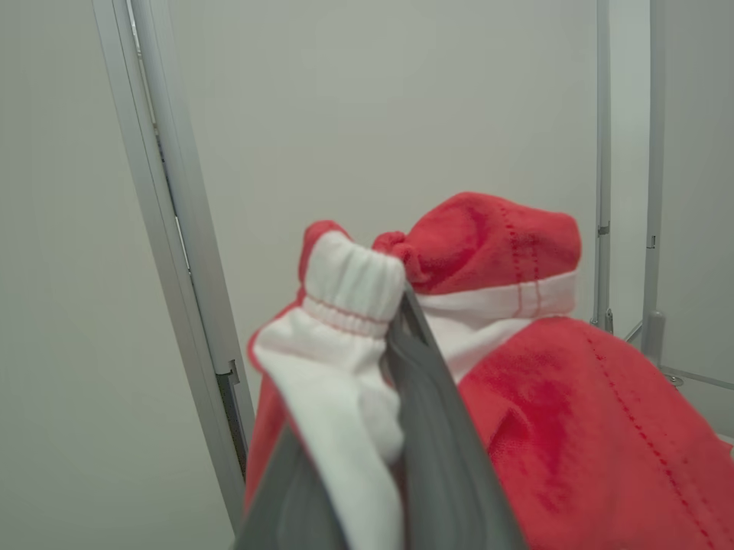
What distance separates the surface at (x=535, y=40) from the camera? Roughly is fine.
Answer: 74cm.
depth from camera for the surface at (x=199, y=293)
Roughly is fine.
Answer: 46cm.
Is the surface at (x=401, y=103) farther from the camera than the surface at (x=492, y=109), or is it the other way around?
Answer: The surface at (x=492, y=109).
